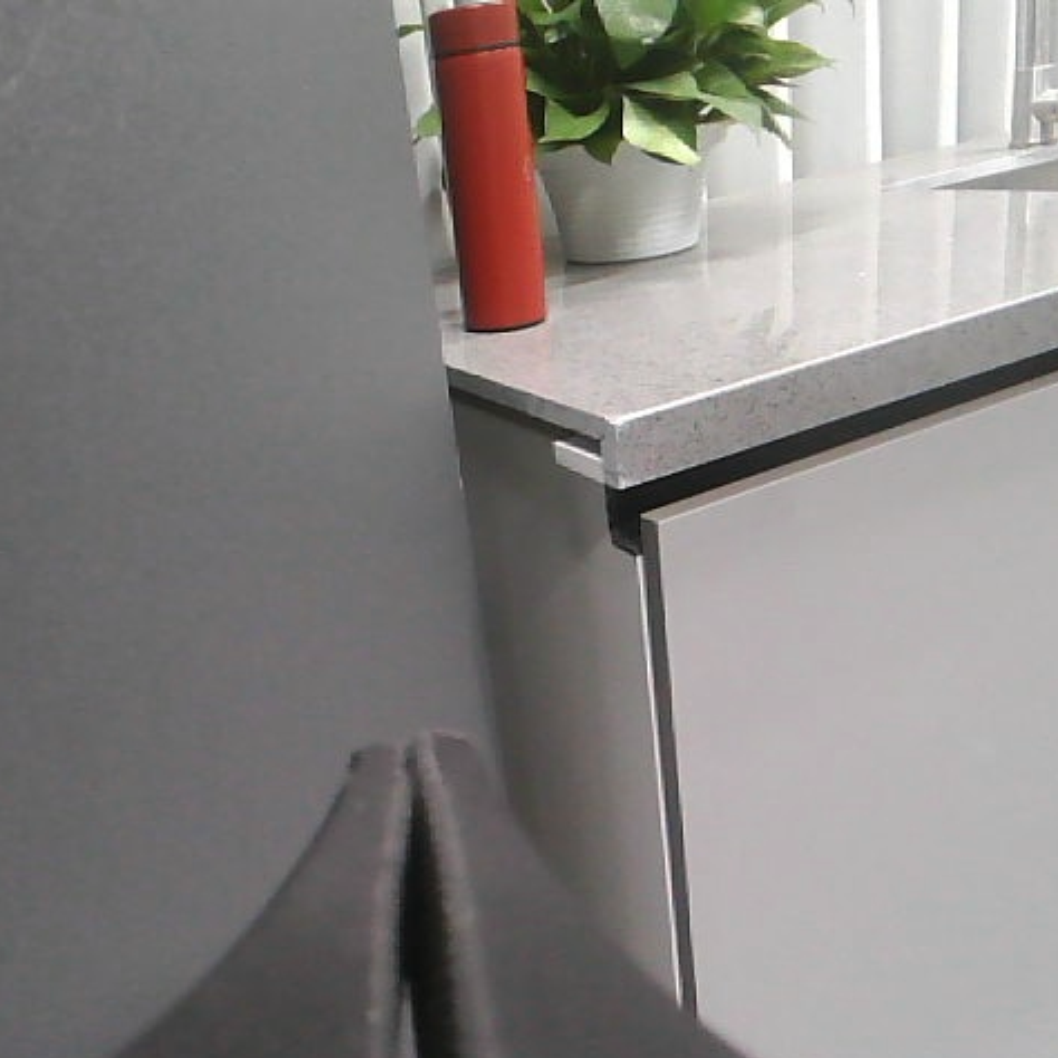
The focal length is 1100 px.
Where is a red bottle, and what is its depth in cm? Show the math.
Position in the image: (489, 168)
Edge pixels: (444, 172), (533, 163)
Apparent size = sqrt((533 - 444)**2 + (172 - 163)**2) = 89 px
Real size ~ 7.3 cm
Distance = focal length * real size / apparent size = 1100 * 7.3 / 89 = 90.2 cm
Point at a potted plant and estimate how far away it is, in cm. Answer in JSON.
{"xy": [630, 114], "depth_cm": 107.1}
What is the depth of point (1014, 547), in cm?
85.8
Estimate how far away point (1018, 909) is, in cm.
99.1
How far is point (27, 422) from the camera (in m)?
0.481
